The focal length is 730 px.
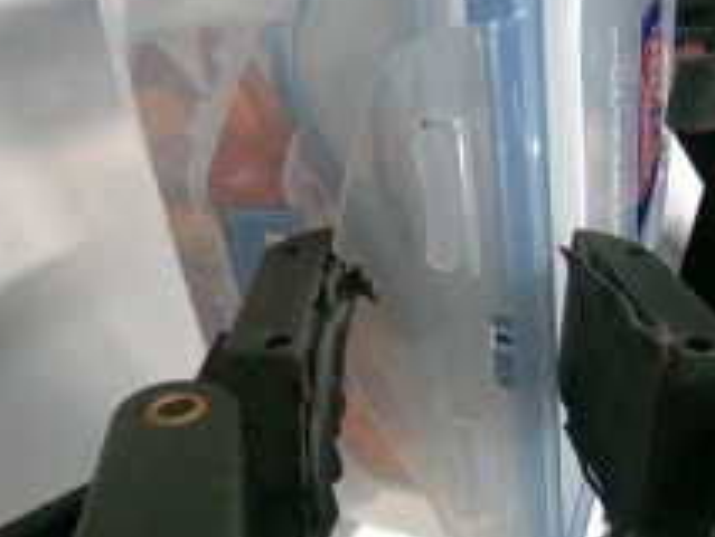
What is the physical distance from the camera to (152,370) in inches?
5.95

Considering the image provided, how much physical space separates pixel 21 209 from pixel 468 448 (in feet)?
0.321

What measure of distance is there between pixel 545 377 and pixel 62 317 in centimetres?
9.3

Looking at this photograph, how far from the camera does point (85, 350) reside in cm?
14.3

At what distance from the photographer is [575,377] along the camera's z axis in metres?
0.098

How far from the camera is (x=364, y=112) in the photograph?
101 millimetres

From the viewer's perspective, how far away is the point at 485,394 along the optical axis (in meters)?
0.106

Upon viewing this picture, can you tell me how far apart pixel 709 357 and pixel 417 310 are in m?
0.045

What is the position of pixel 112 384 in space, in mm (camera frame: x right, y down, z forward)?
(-48, 23, 144)

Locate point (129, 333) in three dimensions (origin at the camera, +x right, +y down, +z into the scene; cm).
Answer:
(-4.7, 1.3, 15.1)

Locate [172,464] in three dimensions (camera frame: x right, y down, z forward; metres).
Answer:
(-0.016, 0.017, 0.063)

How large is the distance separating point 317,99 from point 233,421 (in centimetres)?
5.5

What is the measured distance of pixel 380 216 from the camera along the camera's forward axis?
10.5 centimetres

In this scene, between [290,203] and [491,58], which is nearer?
[491,58]

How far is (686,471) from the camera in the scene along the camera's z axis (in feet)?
0.250

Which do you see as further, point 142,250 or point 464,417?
point 142,250

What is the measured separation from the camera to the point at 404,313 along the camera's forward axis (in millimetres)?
110

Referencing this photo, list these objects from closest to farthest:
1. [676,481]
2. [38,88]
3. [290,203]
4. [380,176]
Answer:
[676,481], [380,176], [290,203], [38,88]

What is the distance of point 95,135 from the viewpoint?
0.165 meters

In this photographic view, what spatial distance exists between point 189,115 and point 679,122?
0.164 meters

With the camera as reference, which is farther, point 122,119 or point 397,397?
point 122,119

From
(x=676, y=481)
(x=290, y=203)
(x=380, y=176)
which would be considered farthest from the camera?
(x=290, y=203)

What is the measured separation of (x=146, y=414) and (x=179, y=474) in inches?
0.40
